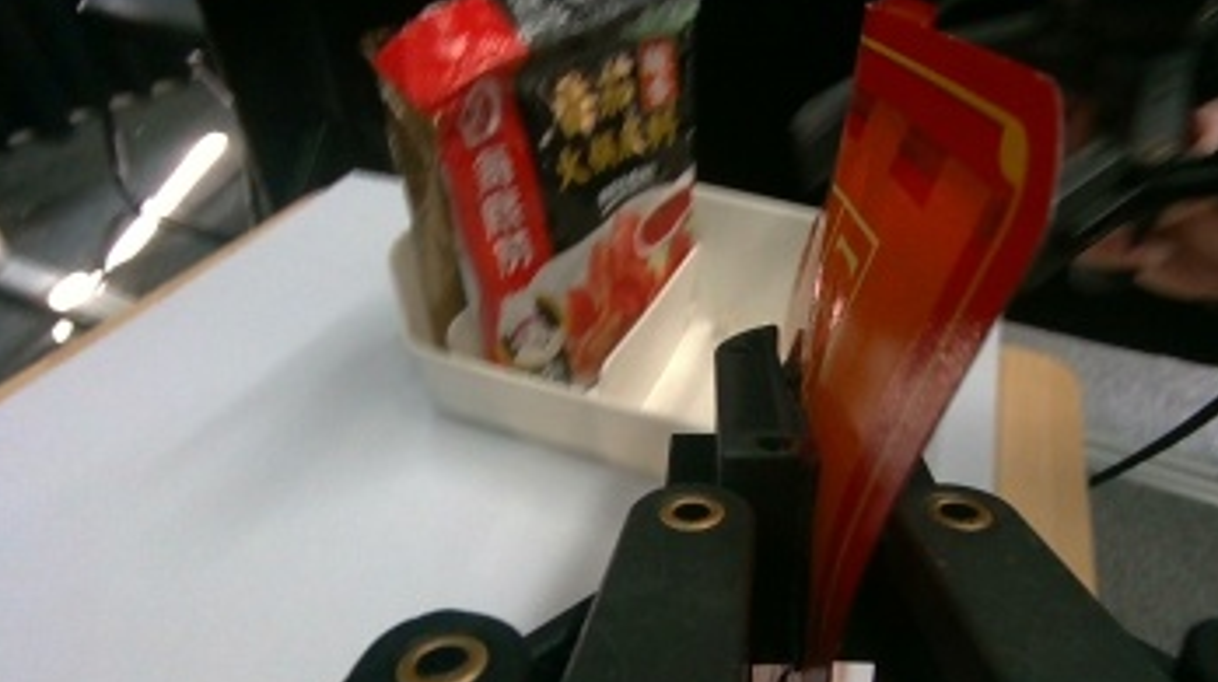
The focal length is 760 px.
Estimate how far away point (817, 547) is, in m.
0.081
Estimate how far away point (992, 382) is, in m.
0.458
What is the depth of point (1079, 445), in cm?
45.0
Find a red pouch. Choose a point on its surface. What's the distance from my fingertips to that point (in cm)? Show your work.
Where the fingertips would meet: at (775, 418), depth ≈ 11.4 cm
Red pouch: at (922, 246), depth ≈ 6.8 cm
Ahead = object depth - fingertip depth = 6.8 - 11.4 = -4.6 cm
Right of the fingertips ≈ 0.9 cm
Down from the fingertips ≈ -1.8 cm
Distance = √(ahead² + right² + down²) = √((-4.6)² + 0.9² + (-1.8)²) = 5.0 cm
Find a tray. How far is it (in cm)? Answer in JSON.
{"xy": [547, 410], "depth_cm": 36.5}
